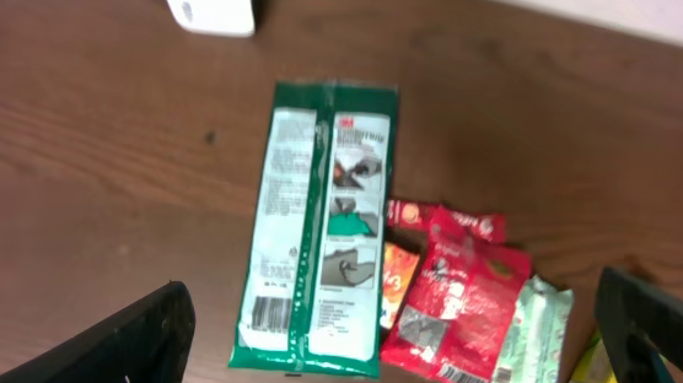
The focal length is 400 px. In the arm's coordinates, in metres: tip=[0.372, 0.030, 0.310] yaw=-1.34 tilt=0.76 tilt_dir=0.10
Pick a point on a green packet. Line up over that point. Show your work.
Green packet: at (307, 327)
Spot straight below the gripper: (346, 299)
Gap right in the picture: about -0.034 m
Gap up in the picture: about -0.024 m
Picture right, in the arm's axes = (cos(yaw), sin(yaw)) = (cos(-1.34), sin(-1.34)) = (0.229, -0.973)
Picture up, in the arm's axes = (-sin(yaw), cos(yaw)) = (0.973, 0.229)
Move = gap right * picture right + gap up * picture up = -0.034 * (0.229, -0.973) + (-0.024) * (0.973, 0.229) = (-0.031, 0.028) m
New position = tip + move = (0.372, 0.030) + (-0.031, 0.028) = (0.341, 0.058) m
Length of the move = sqrt((-0.031)^2 + 0.028^2) = 0.042 m
Lined up to begin with (within 0.02 m)? 0.042 >= 0.02, so no
